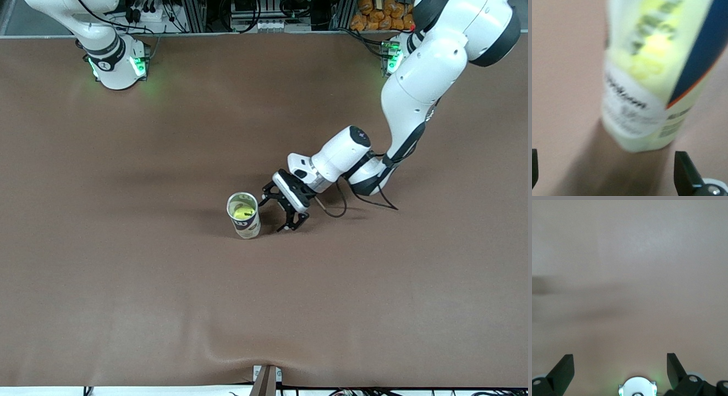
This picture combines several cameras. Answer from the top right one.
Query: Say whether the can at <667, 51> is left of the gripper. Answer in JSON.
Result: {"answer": false}
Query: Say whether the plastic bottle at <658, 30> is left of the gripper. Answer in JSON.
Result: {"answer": false}
